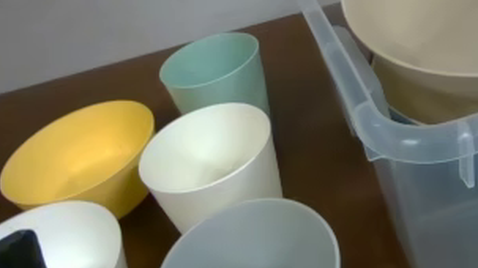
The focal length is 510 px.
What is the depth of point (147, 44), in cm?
62.2
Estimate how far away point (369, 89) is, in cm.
20.7
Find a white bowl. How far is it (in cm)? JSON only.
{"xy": [76, 226], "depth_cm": 32.6}
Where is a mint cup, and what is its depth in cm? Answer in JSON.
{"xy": [209, 65], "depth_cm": 40.0}
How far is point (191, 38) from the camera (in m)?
0.62
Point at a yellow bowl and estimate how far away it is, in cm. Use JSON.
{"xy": [71, 163], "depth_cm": 43.0}
